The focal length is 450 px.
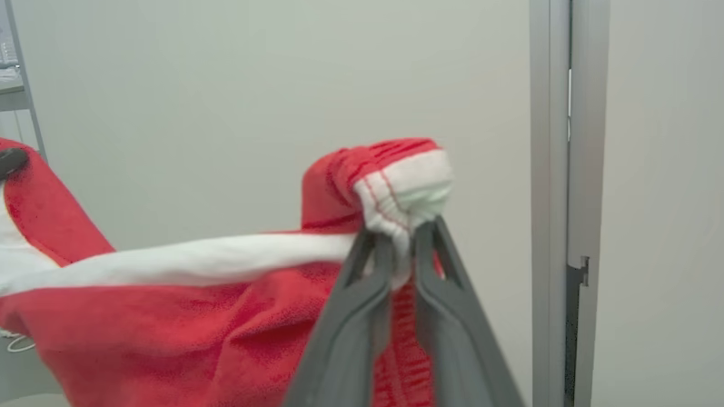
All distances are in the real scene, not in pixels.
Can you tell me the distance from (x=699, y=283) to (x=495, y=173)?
229mm

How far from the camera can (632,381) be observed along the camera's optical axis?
461 mm

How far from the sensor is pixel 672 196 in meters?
0.394

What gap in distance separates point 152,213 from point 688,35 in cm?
82.8

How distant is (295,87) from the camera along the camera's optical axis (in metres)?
0.596

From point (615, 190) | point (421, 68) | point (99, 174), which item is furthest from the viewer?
point (99, 174)

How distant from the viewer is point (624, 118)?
40.1 cm

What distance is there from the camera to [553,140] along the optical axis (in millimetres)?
440

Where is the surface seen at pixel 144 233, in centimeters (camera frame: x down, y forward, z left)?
(5.3, 85.7, 39.6)

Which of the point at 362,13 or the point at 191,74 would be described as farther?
the point at 191,74

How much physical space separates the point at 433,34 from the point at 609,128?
210 millimetres

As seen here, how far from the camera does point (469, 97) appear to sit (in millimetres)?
477

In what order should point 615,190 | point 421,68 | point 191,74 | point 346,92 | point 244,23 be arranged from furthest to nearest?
point 191,74, point 244,23, point 346,92, point 421,68, point 615,190

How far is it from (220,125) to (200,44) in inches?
4.64

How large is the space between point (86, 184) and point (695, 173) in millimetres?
997

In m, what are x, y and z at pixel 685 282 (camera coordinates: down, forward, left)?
(0.078, 0.406, -0.320)

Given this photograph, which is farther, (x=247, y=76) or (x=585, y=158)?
(x=247, y=76)

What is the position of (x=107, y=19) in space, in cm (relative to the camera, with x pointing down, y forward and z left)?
(-30.0, 75.3, 41.3)

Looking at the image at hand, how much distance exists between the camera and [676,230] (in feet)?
1.312

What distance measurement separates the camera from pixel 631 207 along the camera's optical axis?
416 mm

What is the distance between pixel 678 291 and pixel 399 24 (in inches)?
16.12

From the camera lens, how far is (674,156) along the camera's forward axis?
0.385 m

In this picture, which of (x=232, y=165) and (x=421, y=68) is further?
(x=232, y=165)
